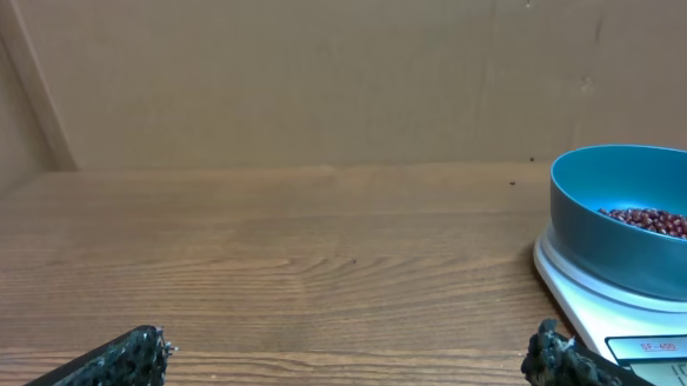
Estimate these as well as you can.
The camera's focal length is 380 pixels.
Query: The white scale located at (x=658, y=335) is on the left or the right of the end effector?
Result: right
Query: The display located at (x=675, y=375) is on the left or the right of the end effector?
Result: right
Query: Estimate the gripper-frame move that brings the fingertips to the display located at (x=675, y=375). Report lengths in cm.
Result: 21.2 cm to the right, 13.2 cm down, 10.5 cm forward
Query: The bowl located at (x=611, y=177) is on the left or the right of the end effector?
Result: right
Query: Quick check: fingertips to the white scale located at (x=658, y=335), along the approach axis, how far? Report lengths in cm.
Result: 13.4 cm
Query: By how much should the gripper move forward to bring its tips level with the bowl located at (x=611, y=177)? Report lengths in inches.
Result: 11.0 in
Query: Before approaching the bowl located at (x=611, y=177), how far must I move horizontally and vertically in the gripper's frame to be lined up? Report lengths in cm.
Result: 25.3 cm to the right, 6.0 cm down
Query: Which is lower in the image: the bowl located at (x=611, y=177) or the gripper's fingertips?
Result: the gripper's fingertips
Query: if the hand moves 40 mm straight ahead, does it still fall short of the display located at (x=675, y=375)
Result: yes
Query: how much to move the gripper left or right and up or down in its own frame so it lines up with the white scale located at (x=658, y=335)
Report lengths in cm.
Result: 21.9 cm to the right, 12.5 cm down
